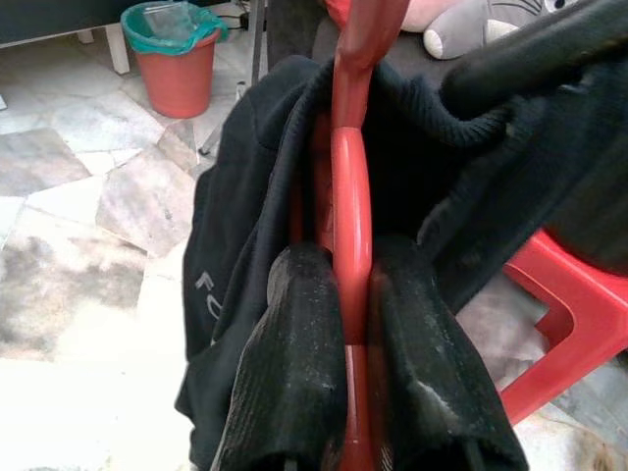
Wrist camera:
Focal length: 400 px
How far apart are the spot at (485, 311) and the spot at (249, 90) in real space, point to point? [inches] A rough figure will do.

My estimate is 39 inches.

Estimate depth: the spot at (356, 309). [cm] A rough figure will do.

It's roughly 8 centimetres from the lens.

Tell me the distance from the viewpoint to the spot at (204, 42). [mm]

About 1059 millimetres.

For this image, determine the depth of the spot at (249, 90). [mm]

155 millimetres or so.

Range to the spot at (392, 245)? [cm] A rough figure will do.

Roughly 9 centimetres from the viewpoint.

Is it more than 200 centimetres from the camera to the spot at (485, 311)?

no

